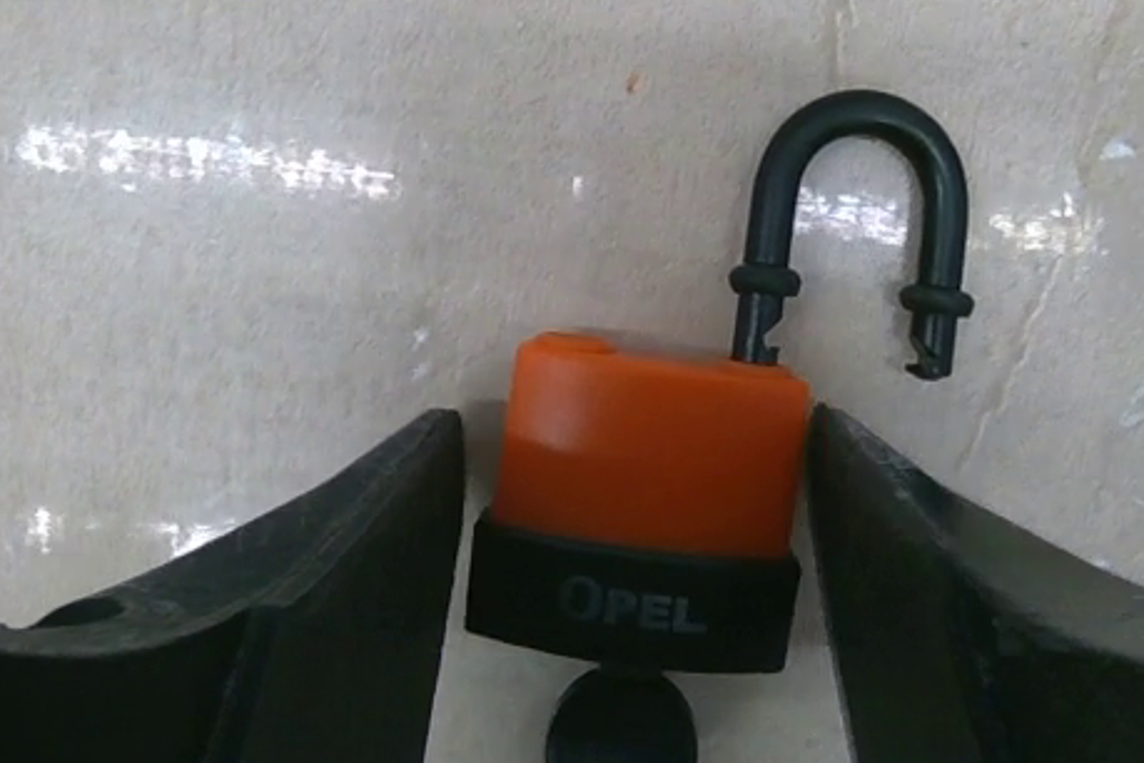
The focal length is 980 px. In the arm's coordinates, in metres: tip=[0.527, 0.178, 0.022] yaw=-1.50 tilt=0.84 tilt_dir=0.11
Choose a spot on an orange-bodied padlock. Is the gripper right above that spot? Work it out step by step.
Orange-bodied padlock: at (636, 447)
Spot straight below the gripper: (633, 429)
Gap right in the picture ≈ 0.002 m
Gap up in the picture ≈ 0.001 m
Picture right, in the arm's axes = (cos(yaw), sin(yaw)) = (cos(-1.50), sin(-1.50)) = (0.071, -0.997)
Picture up, in the arm's axes = (-sin(yaw), cos(yaw)) = (0.997, 0.071)
Move = gap right × picture right + gap up × picture up = 0.002 × (0.071, -0.997) + 0.001 × (0.997, 0.071) = (0.001, -0.002) m
Goal = tip + move = (0.527, 0.178) + (0.001, -0.002) = (0.528, 0.176) m
Distance to move = √(0.001² + (-0.002)²) = 0.002 m
Lined up (within 0.02 m)? 0.002 < 0.02, so yes
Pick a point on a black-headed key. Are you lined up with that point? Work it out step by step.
Black-headed key: at (624, 751)
Spot straight below the gripper: (633, 429)
Gap right in the picture ≈ 0.000 m
Gap up in the picture ≈ -0.045 m
Picture right, in the arm's axes = (cos(yaw), sin(yaw)) = (cos(-1.50), sin(-1.50)) = (0.071, -0.997)
Picture up, in the arm's axes = (-sin(yaw), cos(yaw)) = (0.997, 0.071)
Move = gap right × picture right + gap up × picture up = 0.000 × (0.071, -0.997) + (-0.045) × (0.997, 0.071) = (-0.045, -0.003) m
Goal = tip + move = (0.527, 0.178) + (-0.045, -0.003) = (0.482, 0.175) m
Distance to move = √((-0.045)² + (-0.003)²) = 0.045 m
Lined up (within 0.02 m)? 0.045 ≥ 0.02, so no
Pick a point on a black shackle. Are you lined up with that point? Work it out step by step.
Black shackle: at (943, 220)
Spot straight below the gripper: (633, 429)
Gap right in the picture ≈ 0.045 m
Gap up in the picture ≈ 0.032 m
Picture right, in the arm's axes = (cos(yaw), sin(yaw)) = (cos(-1.50), sin(-1.50)) = (0.071, -0.997)
Picture up, in the arm's axes = (-sin(yaw), cos(yaw)) = (0.997, 0.071)
Move = gap right × picture right + gap up × picture up = 0.045 × (0.071, -0.997) + 0.032 × (0.997, 0.071) = (0.035, -0.043) m
Goal = tip + move = (0.527, 0.178) + (0.035, -0.043) = (0.562, 0.135) m
Distance to move = √(0.035² + (-0.043)²) = 0.055 m
Lined up (within 0.02 m)? 0.055 ≥ 0.02, so no
